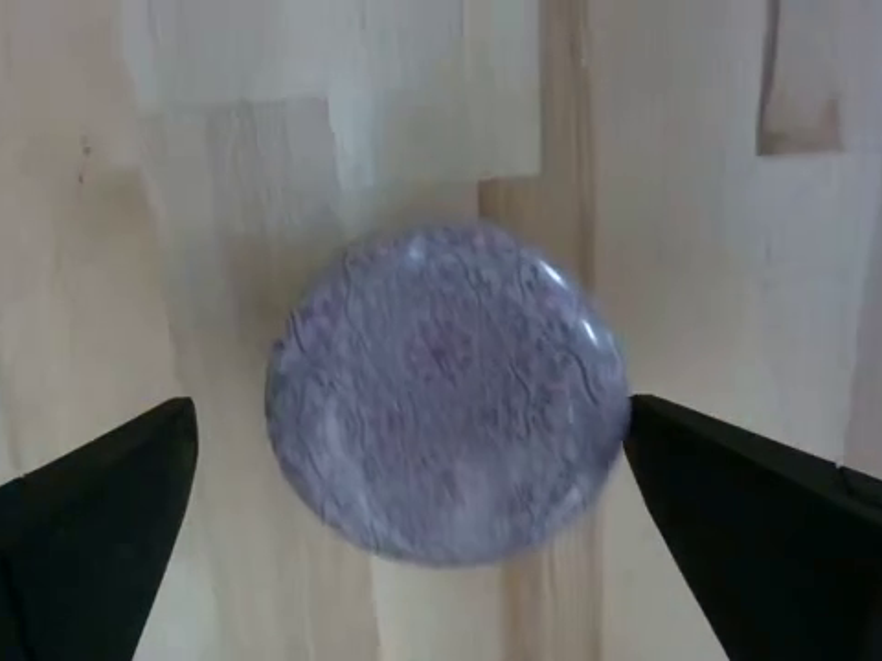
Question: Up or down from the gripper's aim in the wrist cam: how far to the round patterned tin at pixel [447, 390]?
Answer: 1.3 cm up

